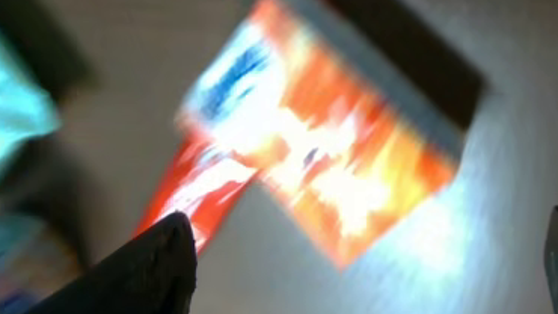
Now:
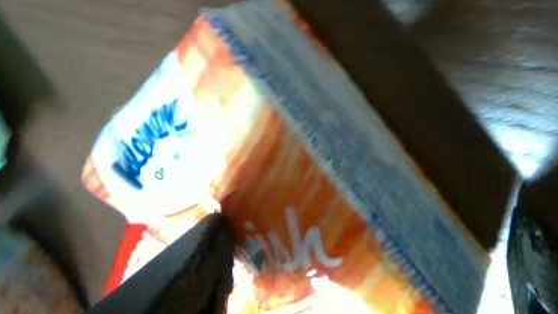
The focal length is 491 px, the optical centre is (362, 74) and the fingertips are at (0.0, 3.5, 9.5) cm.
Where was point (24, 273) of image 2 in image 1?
[39, 247]
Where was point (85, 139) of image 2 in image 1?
[122, 113]
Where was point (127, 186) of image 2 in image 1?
[207, 119]
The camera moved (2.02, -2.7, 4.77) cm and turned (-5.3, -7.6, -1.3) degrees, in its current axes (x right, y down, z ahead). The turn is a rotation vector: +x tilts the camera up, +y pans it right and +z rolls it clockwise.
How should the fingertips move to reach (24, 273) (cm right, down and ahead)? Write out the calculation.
Same point in image 1: (39, 247)
Lens distortion: small
Without the rotation = (39, 247) rotated by (5.3, 7.6, 1.3) degrees = (129, 181)
Disparity in x = 129 - 24 = 105 px
Pixels from centre = 129 - 362 = -233 px
Depth = (focal length * move right - pixels from centre * move ahead) / disparity = (491 * 2.02 - (-233) * 4.77) / 105 = (991.82 - (-1111.41)) / 105 = 2103.23 / 105 = 20.0 cm
Right of the camera ≈ -13.9 cm
Down from the camera ≈ 8.2 cm
Offset = (right, down, depth) - fingertips = (-13.9, 8.2, 20.0) - (0.0, 3.5, 9.5) = (-13.9, 4.7, 10.5) cm
Is that point where the fingertips would close? no
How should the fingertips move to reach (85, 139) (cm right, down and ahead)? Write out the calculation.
Same point in image 1: (122, 113)
Lens distortion: small
Without the rotation = (122, 113) rotated by (5.3, 7.6, 1.3) degrees = (198, 62)
Disparity in x = 198 - 85 = 113 px
Pixels from centre = 198 - 362 = -164 px
Depth = (focal length * move right - pixels from centre * move ahead) / disparity = (491 * 2.02 - (-164) * 4.77) / 113 = (991.82 - (-782.28)) / 113 = 1774.1 / 113 = 15.7 cm
Right of the camera = (x - centre x) * depth / focal length = (85 - 362) * 15.7 / 491 = -8.9 cm
Down from the camera = (y - centre y) * depth / focal length = (139 - 74) * 15.7 / 491 = 2.1 cm
Offset = (right, down, depth) - fingertips = (-8.9, 2.1, 15.7) - (0.0, 3.5, 9.5) = (-8.9, -1.4, 6.2) cm
Is that point where the fingertips would close? no
